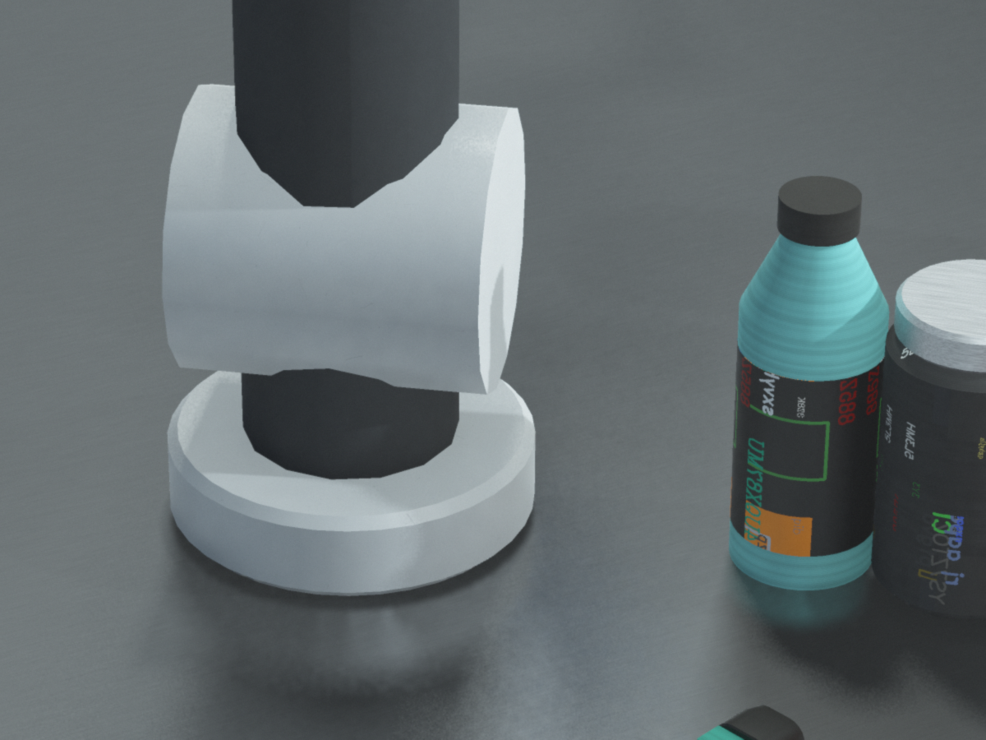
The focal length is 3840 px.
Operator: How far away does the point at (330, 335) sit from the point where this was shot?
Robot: I'd say 1.4 metres.
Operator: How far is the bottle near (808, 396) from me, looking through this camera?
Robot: That's 1.4 metres.
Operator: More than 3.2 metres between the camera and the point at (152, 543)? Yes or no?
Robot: no
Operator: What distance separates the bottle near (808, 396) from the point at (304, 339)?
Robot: Around 0.2 metres, point to point.
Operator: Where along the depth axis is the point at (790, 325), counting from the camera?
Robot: 1.4 metres from the camera.
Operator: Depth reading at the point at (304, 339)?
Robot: About 1.4 metres.
